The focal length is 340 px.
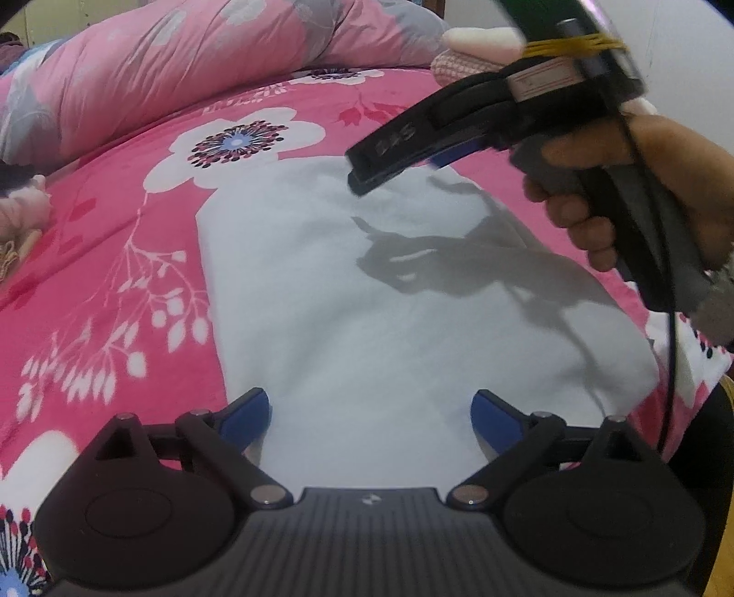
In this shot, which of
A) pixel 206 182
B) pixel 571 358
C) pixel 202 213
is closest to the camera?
pixel 571 358

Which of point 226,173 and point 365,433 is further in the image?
point 226,173

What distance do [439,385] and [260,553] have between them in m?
0.12

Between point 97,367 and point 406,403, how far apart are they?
0.655 ft

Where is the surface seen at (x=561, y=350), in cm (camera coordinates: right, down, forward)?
(10.2, 2.0, 16.0)

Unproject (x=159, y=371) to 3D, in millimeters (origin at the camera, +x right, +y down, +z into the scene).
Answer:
(-125, 34, 173)

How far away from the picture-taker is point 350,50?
627 mm

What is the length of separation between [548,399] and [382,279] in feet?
0.37

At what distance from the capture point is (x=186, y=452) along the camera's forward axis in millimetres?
81

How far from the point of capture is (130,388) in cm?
16.4

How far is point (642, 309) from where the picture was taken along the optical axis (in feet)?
0.69

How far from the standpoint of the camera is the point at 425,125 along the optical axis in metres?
0.12

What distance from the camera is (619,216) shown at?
13.1 centimetres

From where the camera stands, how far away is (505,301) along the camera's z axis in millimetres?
184

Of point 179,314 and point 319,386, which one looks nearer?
point 319,386

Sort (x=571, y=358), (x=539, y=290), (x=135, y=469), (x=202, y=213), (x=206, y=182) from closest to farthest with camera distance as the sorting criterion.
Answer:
(x=135, y=469)
(x=571, y=358)
(x=539, y=290)
(x=202, y=213)
(x=206, y=182)

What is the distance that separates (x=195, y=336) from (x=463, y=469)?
0.17m

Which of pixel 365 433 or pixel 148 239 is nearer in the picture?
pixel 365 433

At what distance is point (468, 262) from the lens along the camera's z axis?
0.673ft

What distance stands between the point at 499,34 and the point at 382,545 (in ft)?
1.75

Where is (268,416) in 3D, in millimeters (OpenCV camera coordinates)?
(-42, 43, 134)

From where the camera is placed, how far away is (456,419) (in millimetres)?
145

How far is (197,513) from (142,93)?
2.100 ft
